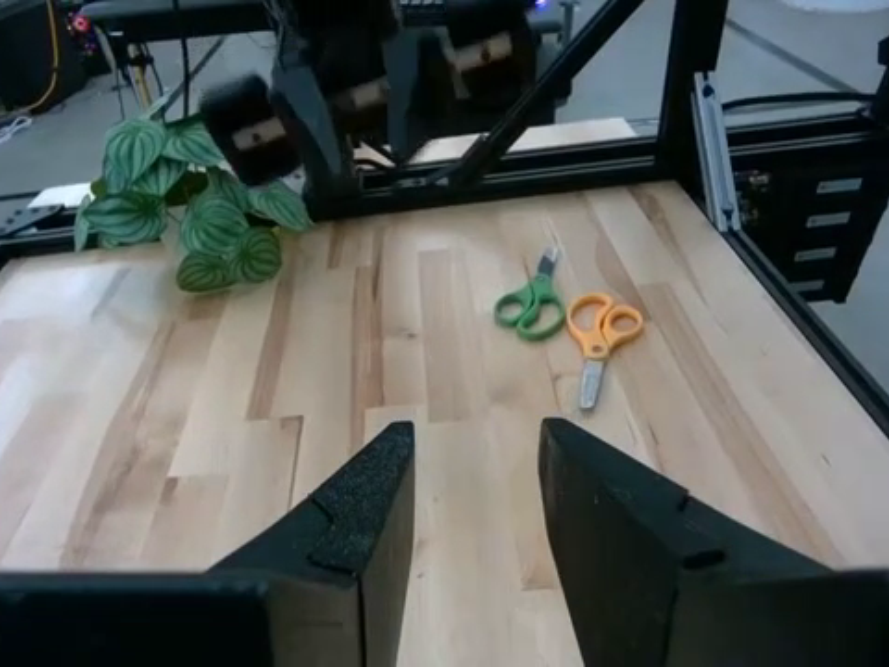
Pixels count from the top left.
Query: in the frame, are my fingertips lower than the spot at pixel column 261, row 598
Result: No.
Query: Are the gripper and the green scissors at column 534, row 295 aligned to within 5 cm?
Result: no
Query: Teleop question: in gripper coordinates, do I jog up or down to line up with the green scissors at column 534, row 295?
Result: Shift down.
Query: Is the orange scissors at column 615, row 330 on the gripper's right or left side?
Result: I'm going with right.
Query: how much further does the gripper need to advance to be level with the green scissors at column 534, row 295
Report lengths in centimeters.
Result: Around 37.6 cm to go.
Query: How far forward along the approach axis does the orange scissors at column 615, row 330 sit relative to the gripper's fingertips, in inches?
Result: The orange scissors at column 615, row 330: 13.0 in.
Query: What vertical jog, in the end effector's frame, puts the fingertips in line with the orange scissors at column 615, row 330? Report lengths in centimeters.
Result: It's 9.3 cm down in the gripper's frame.
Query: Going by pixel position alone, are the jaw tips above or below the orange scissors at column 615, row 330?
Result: The jaw tips appear below the orange scissors at column 615, row 330 in the 2D image.
